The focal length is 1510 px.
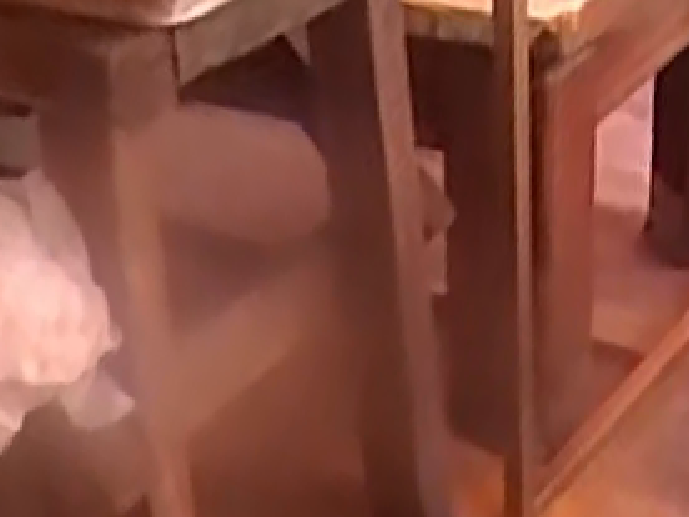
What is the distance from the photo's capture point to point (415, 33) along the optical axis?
1.291 meters

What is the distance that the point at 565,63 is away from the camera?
4.247ft

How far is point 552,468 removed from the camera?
140.7 centimetres

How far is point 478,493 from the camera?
4.515ft

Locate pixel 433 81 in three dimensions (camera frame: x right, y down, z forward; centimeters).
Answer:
(7.7, -15.5, 131.2)

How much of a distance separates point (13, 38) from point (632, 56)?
76.1cm

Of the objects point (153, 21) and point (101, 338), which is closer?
point (153, 21)

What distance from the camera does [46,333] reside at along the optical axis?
860 mm

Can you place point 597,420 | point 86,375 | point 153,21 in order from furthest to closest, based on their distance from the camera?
point 597,420
point 86,375
point 153,21

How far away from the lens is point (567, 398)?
1.466 meters

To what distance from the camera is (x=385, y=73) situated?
3.697ft

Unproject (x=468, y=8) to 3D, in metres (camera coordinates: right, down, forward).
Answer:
(0.105, -0.211, 1.270)

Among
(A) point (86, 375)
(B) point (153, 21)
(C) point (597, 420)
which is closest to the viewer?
(B) point (153, 21)

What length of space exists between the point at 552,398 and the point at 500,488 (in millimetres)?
103

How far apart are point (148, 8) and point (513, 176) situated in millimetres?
466

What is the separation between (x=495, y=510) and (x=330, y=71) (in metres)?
0.479

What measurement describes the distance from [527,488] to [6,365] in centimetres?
66.1

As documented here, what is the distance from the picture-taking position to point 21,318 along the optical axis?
0.845 meters

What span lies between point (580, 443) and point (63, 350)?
703 millimetres

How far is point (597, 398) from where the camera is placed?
1.508m

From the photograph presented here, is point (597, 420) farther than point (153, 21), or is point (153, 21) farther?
point (597, 420)

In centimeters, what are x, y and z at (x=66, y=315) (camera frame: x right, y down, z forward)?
(-16.2, 3.3, 87.8)
